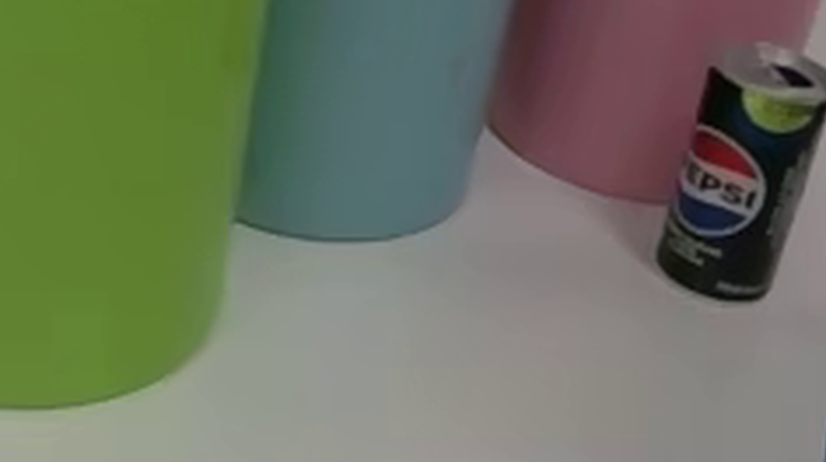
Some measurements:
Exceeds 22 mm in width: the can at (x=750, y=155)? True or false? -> True.
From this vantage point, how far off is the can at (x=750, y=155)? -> 21.1 in.
